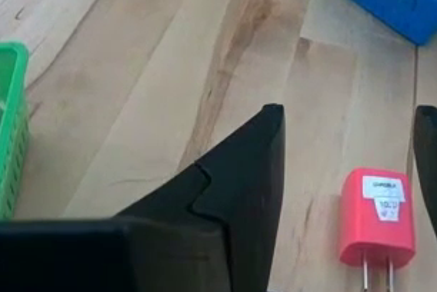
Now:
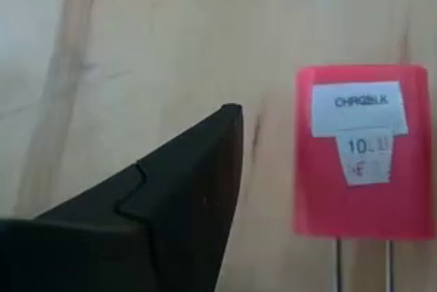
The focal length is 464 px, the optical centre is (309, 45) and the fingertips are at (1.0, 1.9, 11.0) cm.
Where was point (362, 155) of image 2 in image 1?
[386, 208]
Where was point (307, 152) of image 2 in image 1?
[360, 204]
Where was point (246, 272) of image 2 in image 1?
[299, 291]
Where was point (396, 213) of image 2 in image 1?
[401, 235]
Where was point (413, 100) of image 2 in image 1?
[406, 188]
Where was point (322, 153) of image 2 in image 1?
[368, 205]
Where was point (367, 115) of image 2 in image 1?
[387, 191]
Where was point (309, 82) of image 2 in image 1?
[360, 174]
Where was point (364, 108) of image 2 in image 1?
[386, 188]
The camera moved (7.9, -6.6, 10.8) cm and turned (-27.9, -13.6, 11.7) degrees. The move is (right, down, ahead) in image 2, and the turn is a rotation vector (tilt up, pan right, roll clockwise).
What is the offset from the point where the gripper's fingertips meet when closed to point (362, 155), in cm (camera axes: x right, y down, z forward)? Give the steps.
Match in image 1: (386, 208)
Lens distortion: small
With the camera's turn undone = (386, 208) rotated by (27.9, 13.6, -11.7) degrees = (512, -52)
Disparity in y = -52 - 155 = -207 px
Pixels from centre = -52 - 45 = -97 px
Depth = (focal length * move down - pixels from centre * move ahead) / disparity = (464 * (-6.6) - (-97) * 10.8) / (-207) = (-3062.4 - (-1047.6)) / (-207) = -2014.8 / (-207) = 9.7 cm
Right of the camera = (x - centre x) * depth / focal length = (362 - 309) * 9.7 / 464 = 1.1 cm
Down from the camera = (y - centre y) * depth / focal length = (155 - 45) * 9.7 / 464 = 2.3 cm
Offset = (right, down, depth) - fingertips = (1.1, 2.3, 9.7) - (1.0, 1.9, 11.0) = (0.1, 0.4, -1.3) cm
Between the fingers? yes
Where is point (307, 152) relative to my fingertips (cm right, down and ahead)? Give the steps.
Match in image 1: (360, 204)
Lens distortion: small
With the camera's turn undone = (360, 204) rotated by (27.9, 13.6, -11.7) degrees = (483, -51)
Disparity in y = -51 - 152 = -203 px
Pixels from centre = -51 - 45 = -96 px
Depth = (focal length * move down - pixels from centre * move ahead) / disparity = (464 * (-6.6) - (-96) * 10.8) / (-203) = (-3062.4 - (-1036.8)) / (-203) = -2025.6 / (-203) = 10.0 cm
Right of the camera = (x - centre x) * depth / focal length = (307 - 309) * 10.0 / 464 = 0.0 cm
Down from the camera = (y - centre y) * depth / focal length = (152 - 45) * 10.0 / 464 = 2.3 cm
Offset = (right, down, depth) - fingertips = (0.0, 2.3, 10.0) - (1.0, 1.9, 11.0) = (-1.0, 0.4, -1.0) cm
Between the fingers? yes
